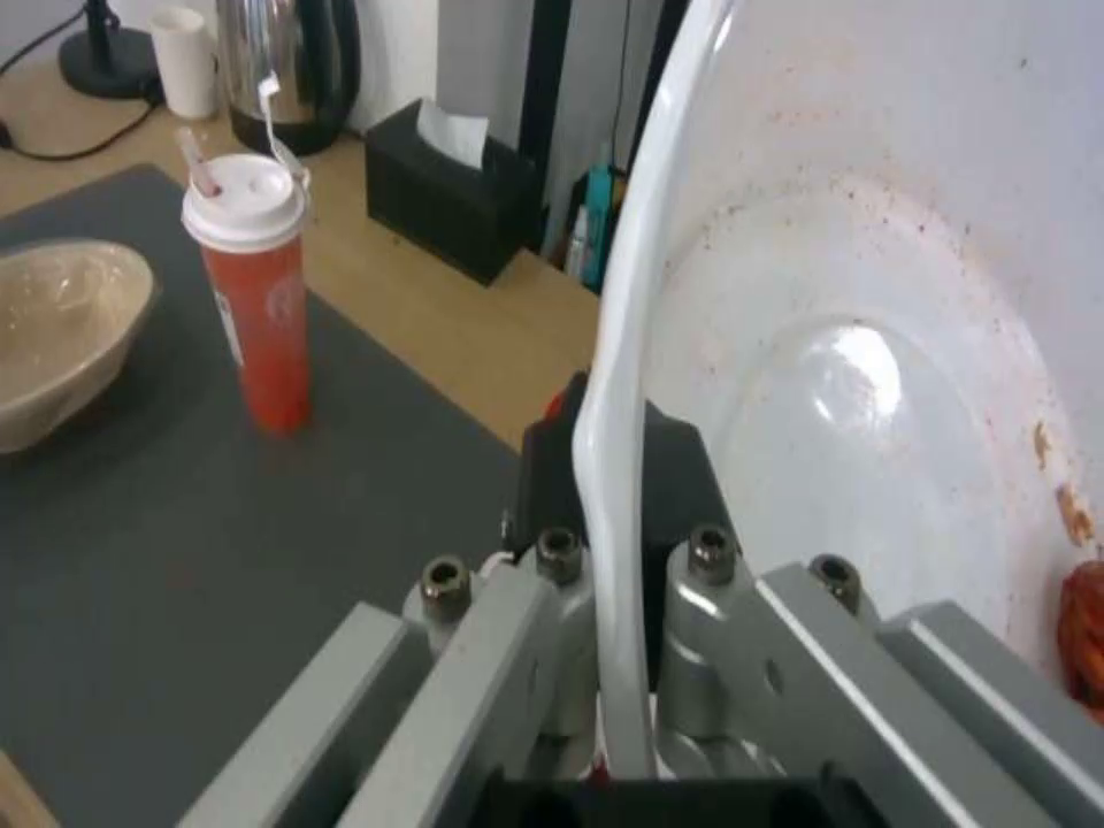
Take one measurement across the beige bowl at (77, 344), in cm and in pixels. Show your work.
True size ≈ 14.7 cm
Edge pixels: (77, 240), (77, 409)
Apparent size = 409 − 240 = 169 px
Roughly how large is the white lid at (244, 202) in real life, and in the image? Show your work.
True size ≈ 8.1 cm
Edge pixels: (240, 253), (249, 155)
Apparent size = √((249 − 240)² + (253 − 155)²) = 98 px
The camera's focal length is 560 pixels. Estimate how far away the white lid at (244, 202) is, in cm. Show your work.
Distance = focal length × true size / apparent size = 560 × 8.1 / 98 = 46.3 cm
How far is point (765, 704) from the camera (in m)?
0.081
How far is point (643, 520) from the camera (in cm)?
10.2
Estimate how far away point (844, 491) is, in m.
0.179
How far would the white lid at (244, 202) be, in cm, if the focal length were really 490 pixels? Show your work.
Distance = focal length × true size / apparent size = 490 × 8.1 / 98 = 40.5 cm
